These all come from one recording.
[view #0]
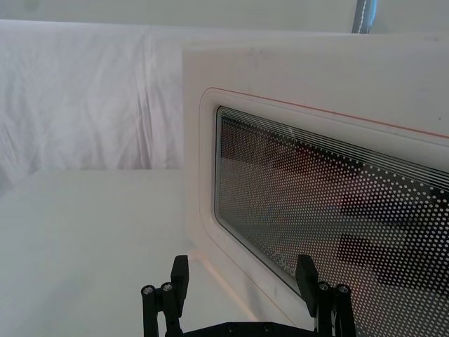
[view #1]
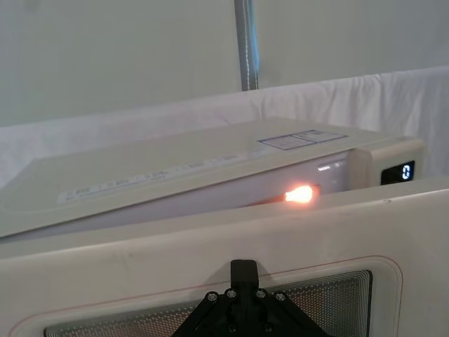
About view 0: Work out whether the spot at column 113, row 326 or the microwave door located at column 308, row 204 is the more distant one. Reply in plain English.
The spot at column 113, row 326 is more distant.
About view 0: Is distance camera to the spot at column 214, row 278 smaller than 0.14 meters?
no
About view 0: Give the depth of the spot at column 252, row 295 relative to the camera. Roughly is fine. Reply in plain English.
0.27 meters from the camera.
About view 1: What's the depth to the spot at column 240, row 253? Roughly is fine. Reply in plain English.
Depth: 0.17 meters.
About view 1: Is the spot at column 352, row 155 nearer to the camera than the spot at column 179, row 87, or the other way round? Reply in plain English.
The spot at column 352, row 155 is closer to the camera.
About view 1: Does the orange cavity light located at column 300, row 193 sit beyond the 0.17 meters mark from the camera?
yes
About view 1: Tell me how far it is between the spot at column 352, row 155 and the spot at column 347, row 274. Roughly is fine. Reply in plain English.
About 0.14 meters.
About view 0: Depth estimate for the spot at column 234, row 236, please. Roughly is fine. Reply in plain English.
Maybe 0.28 meters.
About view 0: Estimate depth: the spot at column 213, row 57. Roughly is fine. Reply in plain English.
Looks like 0.24 meters.
